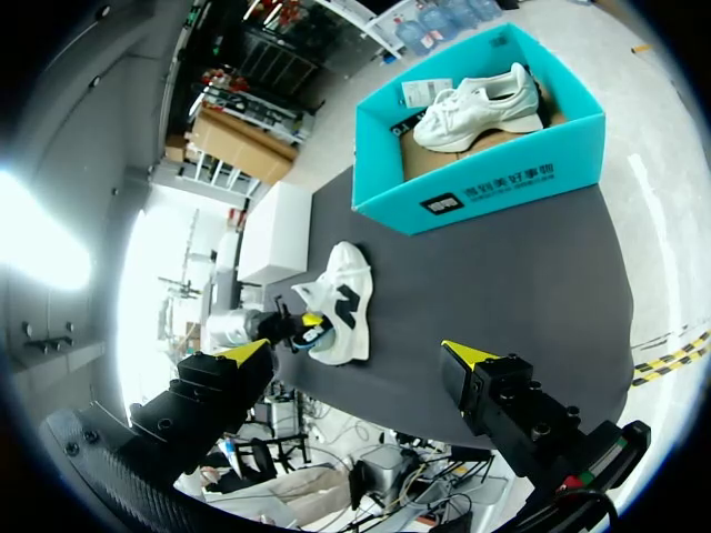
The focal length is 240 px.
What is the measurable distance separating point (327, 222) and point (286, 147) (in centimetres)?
308.5

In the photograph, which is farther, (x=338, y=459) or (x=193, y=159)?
(x=193, y=159)

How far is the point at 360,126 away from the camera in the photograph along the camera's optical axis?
0.440 meters

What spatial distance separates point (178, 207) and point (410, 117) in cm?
508.1

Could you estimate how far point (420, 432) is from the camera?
1.157 ft

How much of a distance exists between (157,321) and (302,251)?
4.739 ft

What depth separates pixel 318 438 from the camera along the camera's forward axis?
5.379 feet

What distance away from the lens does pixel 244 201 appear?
4.691 meters

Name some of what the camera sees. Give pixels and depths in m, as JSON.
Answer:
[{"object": "teal shoebox", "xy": [490, 189], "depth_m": 0.285}, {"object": "shoe", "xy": [344, 304], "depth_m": 0.497}]

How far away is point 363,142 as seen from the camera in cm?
43.2

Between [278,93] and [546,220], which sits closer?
[546,220]

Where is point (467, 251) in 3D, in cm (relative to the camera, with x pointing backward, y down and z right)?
(-37.7, -1.7, 19.3)

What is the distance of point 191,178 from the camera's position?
3.955 m

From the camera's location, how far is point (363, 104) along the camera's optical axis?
1.466ft

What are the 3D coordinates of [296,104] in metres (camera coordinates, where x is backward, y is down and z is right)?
(-3.058, -2.486, -0.953)

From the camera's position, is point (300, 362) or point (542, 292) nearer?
point (542, 292)

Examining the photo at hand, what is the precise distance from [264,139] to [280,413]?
11.415 ft

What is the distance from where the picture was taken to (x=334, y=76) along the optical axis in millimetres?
3162
